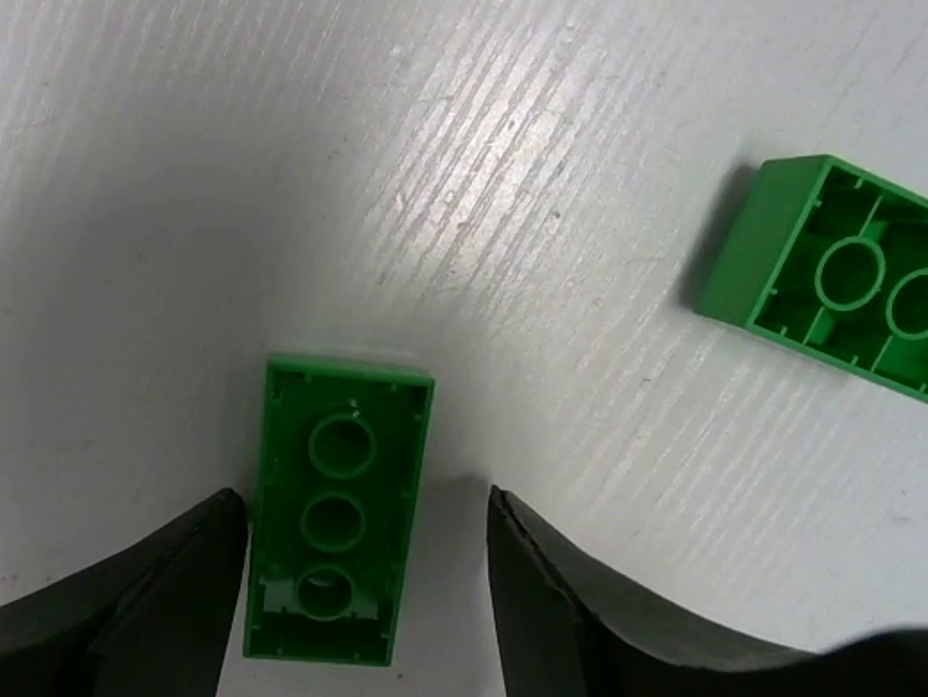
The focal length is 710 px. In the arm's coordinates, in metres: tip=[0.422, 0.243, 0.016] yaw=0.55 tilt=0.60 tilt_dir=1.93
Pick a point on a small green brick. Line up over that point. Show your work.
Small green brick: pixel (338, 579)
Going straight down, the gripper lands at: (363, 503)
Gap right in the image ≈ -0.006 m
Gap up in the image ≈ -0.012 m
Image right, in the arm's axes = (cos(yaw), sin(yaw)) = (cos(0.55), sin(0.55)) = (0.853, 0.523)
Image up, in the arm's axes = (-sin(yaw), cos(yaw)) = (-0.523, 0.853)
Move = gap right × image right + gap up × image up = -0.006 × (0.853, 0.523) + (-0.012) × (-0.523, 0.853) = (0.001, -0.013) m
Target = tip + move = (0.422, 0.243) + (0.001, -0.013) = (0.423, 0.230) m
Length of the move = √(0.001² + (-0.013)²) = 0.013 m
Lined up before moving (within 0.02 m)? 0.013 < 0.02, so yes
